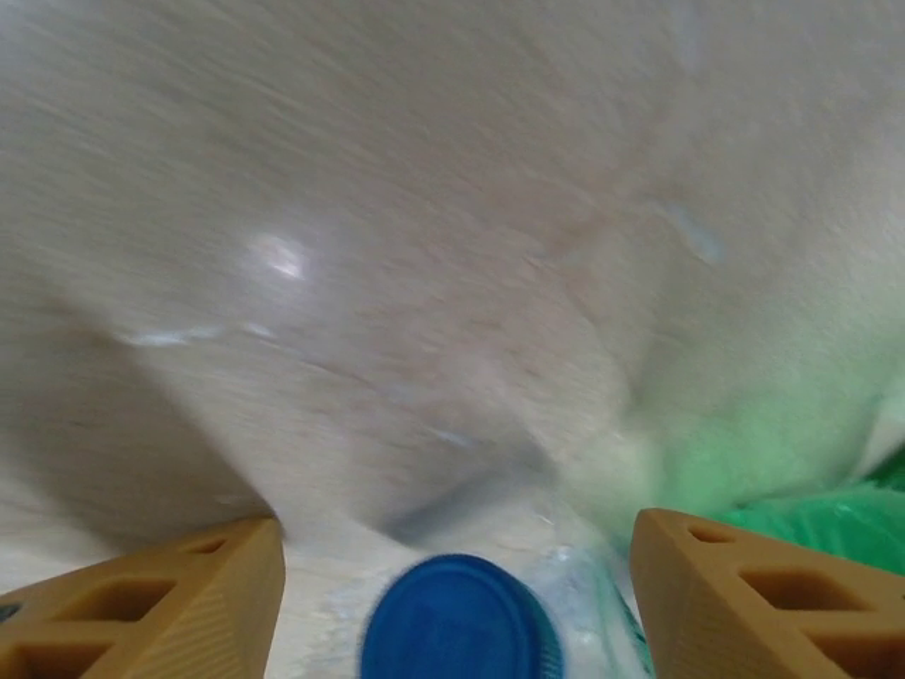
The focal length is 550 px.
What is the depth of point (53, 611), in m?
0.064
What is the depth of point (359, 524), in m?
0.102
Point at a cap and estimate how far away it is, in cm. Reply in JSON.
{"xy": [457, 618], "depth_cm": 9.0}
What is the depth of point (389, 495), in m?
0.098
